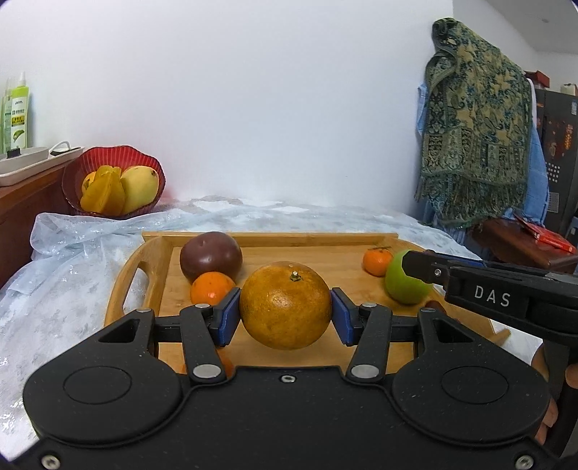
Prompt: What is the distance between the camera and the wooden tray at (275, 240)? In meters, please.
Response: 0.370 m

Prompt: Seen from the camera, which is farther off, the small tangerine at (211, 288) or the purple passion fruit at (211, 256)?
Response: the purple passion fruit

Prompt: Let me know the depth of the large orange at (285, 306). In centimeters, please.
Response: 12.5 cm

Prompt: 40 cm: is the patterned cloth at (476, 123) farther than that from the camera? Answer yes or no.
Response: yes

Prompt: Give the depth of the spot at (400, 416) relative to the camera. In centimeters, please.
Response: 4.3 cm

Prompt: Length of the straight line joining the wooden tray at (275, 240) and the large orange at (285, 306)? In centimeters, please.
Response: 24.6 cm

